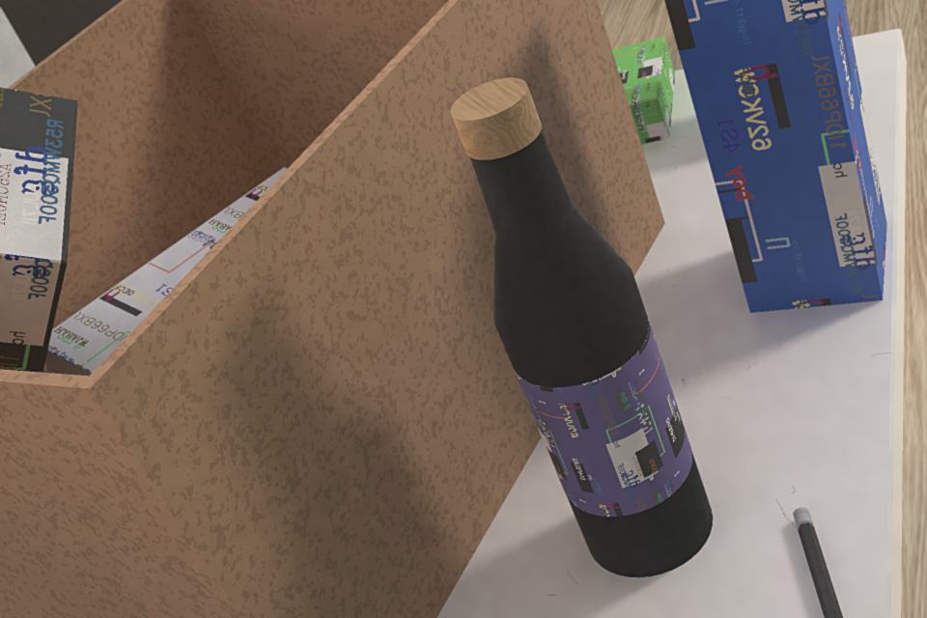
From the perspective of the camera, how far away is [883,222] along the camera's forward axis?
0.686m

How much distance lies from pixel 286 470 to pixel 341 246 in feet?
0.313

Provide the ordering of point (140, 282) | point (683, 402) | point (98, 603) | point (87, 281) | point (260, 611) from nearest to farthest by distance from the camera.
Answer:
point (260, 611), point (98, 603), point (683, 402), point (140, 282), point (87, 281)

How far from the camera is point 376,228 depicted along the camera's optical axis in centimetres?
53.7

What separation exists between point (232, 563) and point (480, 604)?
15.2 cm

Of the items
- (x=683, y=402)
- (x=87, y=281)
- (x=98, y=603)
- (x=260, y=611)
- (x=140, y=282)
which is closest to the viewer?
(x=260, y=611)

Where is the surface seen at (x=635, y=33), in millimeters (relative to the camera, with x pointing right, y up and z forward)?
(364, 582, 2627)

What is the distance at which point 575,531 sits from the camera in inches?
23.45

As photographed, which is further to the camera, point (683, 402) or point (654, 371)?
point (683, 402)

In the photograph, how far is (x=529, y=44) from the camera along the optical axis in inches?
25.25

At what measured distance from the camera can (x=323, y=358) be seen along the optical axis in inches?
20.08

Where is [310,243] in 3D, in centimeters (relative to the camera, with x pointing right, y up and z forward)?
(-6.2, 2.6, 50.2)

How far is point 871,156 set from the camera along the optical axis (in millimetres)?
667

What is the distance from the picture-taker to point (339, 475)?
520 millimetres

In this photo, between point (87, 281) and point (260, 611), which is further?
point (87, 281)

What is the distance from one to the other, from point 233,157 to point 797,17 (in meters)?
0.442

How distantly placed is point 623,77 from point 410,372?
40.9cm

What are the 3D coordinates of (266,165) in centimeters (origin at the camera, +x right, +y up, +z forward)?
(-14.3, 10.5, 90.7)

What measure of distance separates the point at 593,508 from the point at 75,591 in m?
0.225

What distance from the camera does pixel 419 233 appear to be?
564 mm

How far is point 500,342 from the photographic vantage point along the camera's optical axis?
2.047ft

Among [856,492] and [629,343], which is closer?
[629,343]

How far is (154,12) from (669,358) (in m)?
0.409
